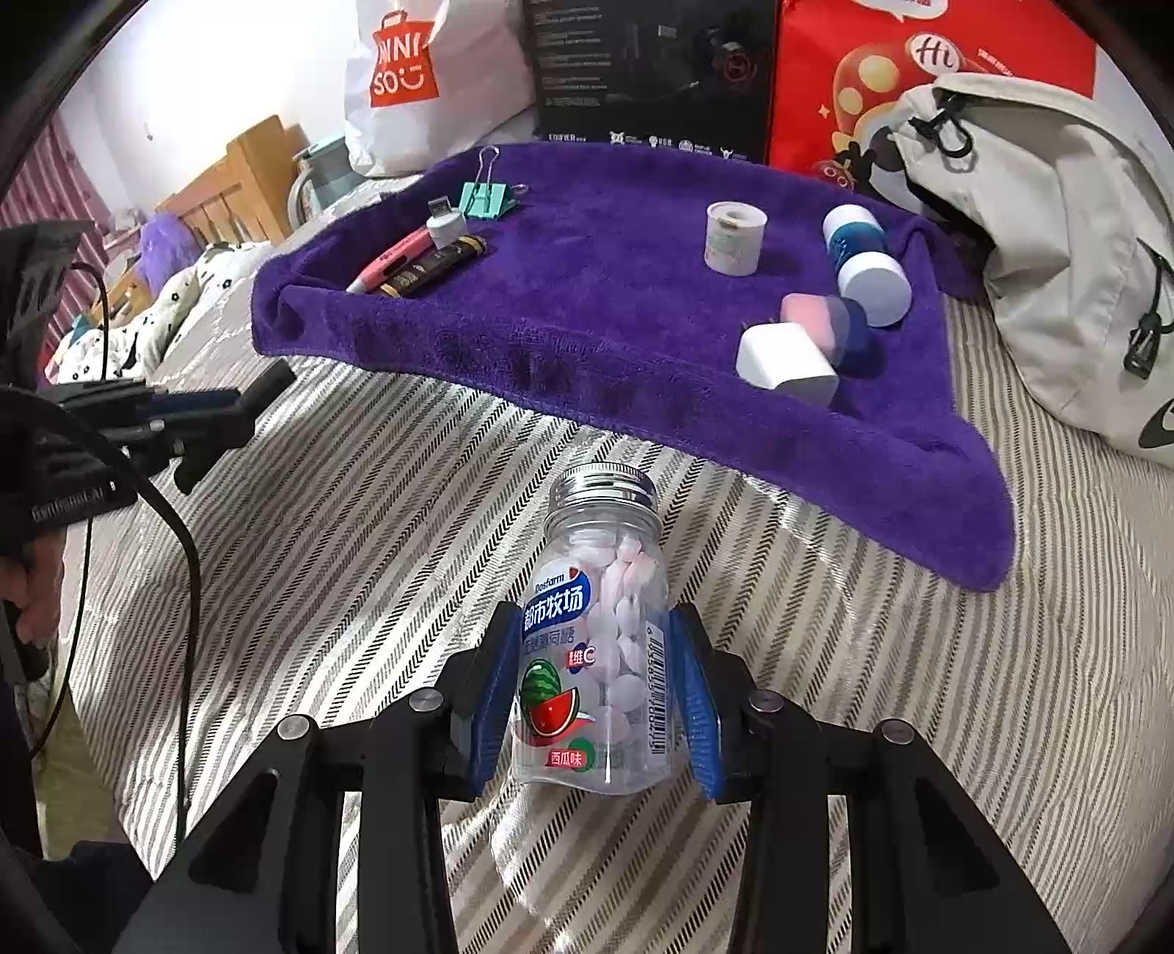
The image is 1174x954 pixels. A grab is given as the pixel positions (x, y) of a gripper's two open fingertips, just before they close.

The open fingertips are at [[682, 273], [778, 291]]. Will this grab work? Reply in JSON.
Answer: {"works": false, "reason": "misses"}

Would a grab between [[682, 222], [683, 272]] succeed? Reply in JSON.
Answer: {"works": false, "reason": "slips"}

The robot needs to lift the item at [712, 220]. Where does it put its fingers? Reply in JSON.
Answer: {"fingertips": [[685, 242], [781, 259]]}

